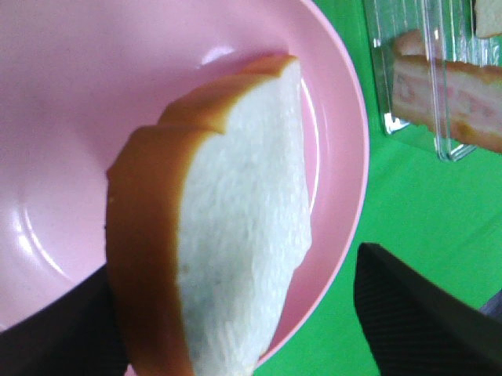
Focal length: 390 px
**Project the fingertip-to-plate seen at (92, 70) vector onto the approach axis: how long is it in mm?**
58

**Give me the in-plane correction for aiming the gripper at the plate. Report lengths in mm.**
left: 61, up: 55

